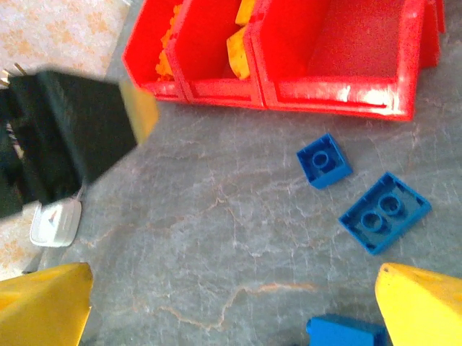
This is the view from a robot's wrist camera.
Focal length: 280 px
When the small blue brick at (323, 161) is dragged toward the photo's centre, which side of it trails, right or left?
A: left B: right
B
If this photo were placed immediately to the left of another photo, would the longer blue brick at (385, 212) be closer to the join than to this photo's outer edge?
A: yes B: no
A
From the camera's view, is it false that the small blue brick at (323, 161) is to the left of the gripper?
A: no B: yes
B
